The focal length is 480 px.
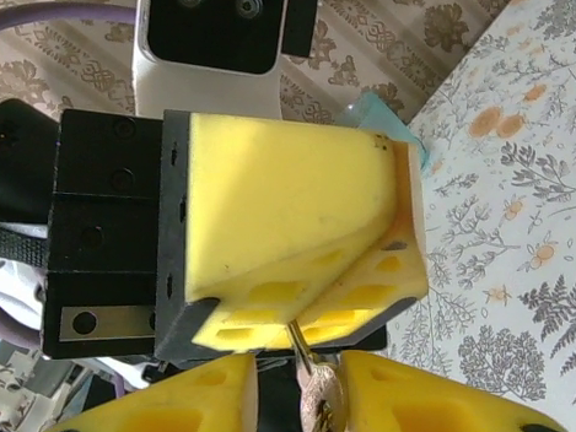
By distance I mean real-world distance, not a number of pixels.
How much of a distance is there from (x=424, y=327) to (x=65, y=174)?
13.26 inches

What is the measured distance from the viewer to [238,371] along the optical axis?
82 millimetres

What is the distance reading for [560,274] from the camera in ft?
1.050

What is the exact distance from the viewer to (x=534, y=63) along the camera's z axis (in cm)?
47.4

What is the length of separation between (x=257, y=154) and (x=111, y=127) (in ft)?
0.229

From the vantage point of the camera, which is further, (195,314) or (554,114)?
(554,114)

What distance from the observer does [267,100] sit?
0.159 metres

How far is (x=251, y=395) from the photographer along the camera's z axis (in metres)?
0.080

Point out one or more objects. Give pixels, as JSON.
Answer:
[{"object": "key", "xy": [319, 395]}]

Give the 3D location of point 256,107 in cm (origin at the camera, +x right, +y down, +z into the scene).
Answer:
(-1.1, -3.6, 15.8)

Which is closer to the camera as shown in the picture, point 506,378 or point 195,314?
point 195,314

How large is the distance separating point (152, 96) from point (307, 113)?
0.554 meters

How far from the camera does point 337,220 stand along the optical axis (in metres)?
0.072

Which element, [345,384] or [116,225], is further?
[116,225]

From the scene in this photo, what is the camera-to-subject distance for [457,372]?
34.4cm

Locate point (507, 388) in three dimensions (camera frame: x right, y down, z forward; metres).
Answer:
(0.139, 0.109, 0.306)

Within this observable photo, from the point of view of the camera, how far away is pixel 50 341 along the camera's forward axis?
0.420 feet

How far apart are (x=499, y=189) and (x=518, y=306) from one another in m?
0.120
